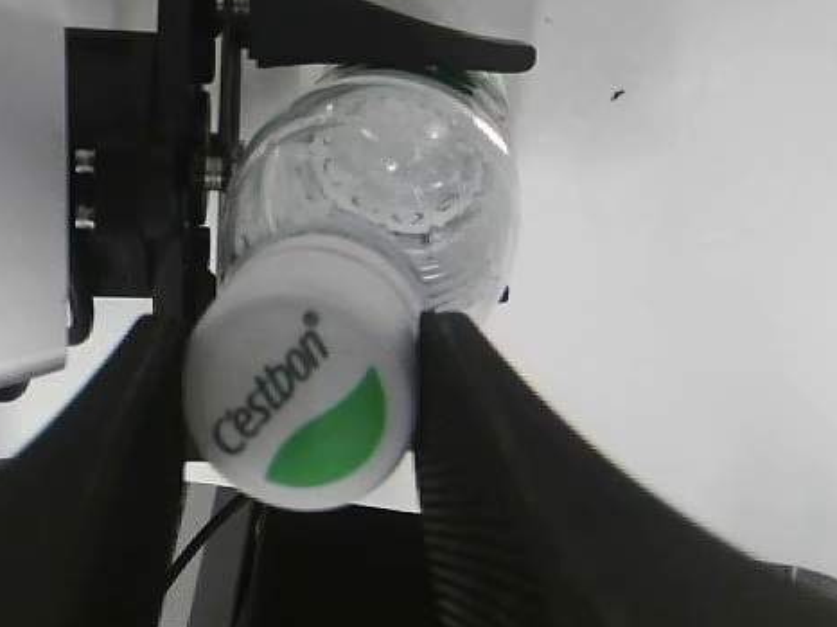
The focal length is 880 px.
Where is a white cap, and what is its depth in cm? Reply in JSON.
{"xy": [302, 349], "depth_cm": 10.5}
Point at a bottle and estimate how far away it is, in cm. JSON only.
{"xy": [370, 209], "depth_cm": 16.1}
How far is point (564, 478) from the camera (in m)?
0.08
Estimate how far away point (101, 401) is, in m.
0.09
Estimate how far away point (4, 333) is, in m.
0.14
